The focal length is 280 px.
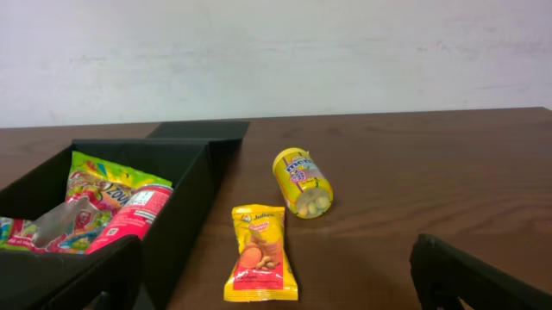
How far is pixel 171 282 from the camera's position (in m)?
0.266

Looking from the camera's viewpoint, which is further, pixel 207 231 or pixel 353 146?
pixel 353 146

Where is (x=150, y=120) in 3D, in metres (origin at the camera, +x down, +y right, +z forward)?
(-0.077, -0.280, 0.636)

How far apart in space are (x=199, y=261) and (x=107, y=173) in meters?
0.176

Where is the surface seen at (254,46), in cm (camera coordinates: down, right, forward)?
(-20.9, -3.6, 54.6)

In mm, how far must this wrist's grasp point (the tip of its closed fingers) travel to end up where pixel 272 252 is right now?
182

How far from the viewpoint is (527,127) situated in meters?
0.516

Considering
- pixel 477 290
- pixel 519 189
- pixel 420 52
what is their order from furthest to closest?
1. pixel 420 52
2. pixel 519 189
3. pixel 477 290

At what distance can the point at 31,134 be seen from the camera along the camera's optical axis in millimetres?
611

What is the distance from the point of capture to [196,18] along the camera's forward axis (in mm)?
523

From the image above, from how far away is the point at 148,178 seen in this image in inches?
14.39

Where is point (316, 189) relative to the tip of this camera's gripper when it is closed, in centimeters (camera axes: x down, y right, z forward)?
(0.5, 4.8, 22.0)

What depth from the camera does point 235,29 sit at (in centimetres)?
53.1

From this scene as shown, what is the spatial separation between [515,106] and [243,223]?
634 mm

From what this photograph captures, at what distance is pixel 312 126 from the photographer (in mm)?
566

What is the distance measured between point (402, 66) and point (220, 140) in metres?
0.387

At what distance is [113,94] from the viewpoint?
0.607 metres

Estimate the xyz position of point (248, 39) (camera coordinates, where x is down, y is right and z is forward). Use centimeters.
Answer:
(-22.2, -4.8, 54.0)

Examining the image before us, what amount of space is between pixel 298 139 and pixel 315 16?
230 millimetres

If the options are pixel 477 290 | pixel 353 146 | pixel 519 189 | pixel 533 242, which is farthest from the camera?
pixel 353 146

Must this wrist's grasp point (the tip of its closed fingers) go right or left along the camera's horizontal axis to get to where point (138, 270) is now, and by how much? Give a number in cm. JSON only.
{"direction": "left", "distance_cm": 4.6}

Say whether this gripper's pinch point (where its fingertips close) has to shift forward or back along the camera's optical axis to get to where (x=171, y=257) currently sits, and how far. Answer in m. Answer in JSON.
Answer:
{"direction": "forward", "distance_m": 0.171}

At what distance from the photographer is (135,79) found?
1.932 feet

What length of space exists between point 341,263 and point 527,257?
0.187 m

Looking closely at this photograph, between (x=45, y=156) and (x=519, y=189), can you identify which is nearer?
(x=519, y=189)

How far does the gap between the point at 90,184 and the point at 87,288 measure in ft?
1.054

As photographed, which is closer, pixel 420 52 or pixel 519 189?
pixel 519 189
